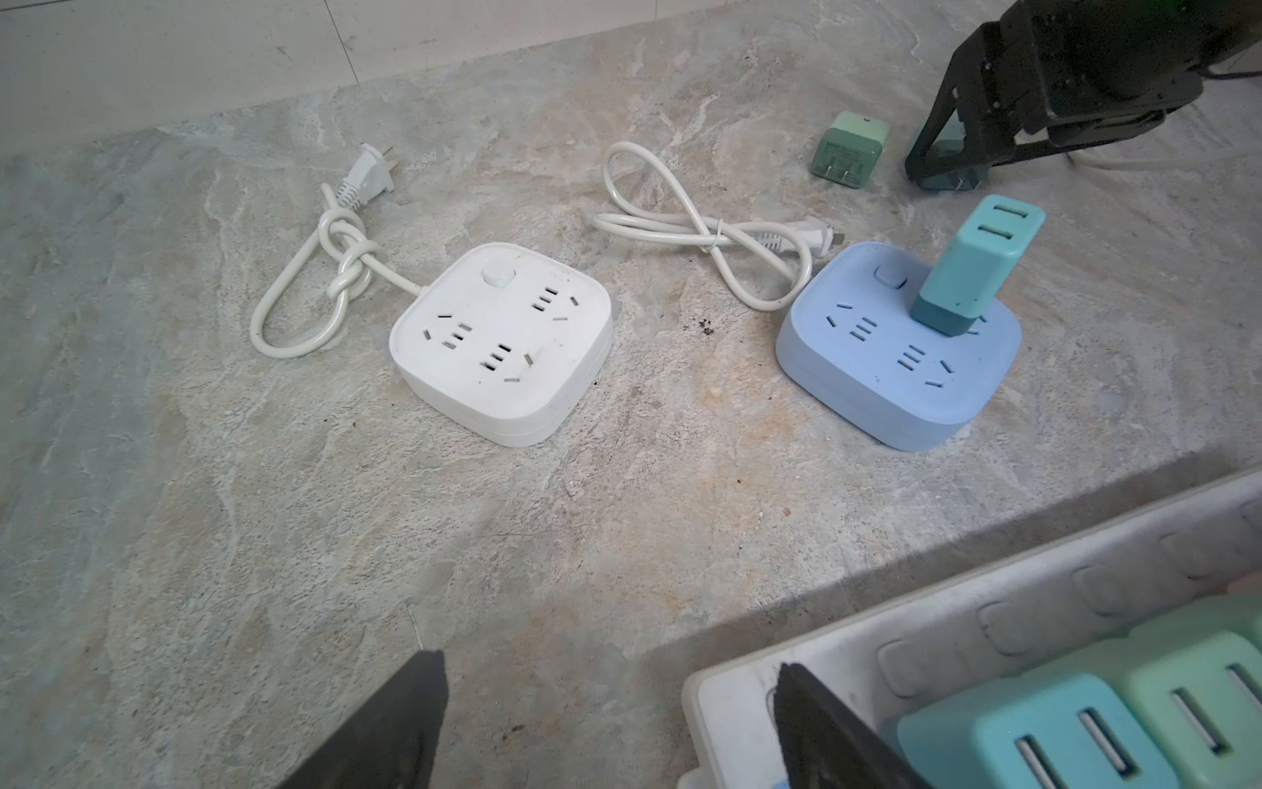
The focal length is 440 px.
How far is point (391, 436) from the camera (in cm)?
23.0
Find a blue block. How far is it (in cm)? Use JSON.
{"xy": [1023, 727], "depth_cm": 10.4}
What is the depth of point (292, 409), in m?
0.24
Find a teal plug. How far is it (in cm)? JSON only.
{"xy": [983, 253], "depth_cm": 18.7}
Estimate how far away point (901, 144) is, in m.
0.36
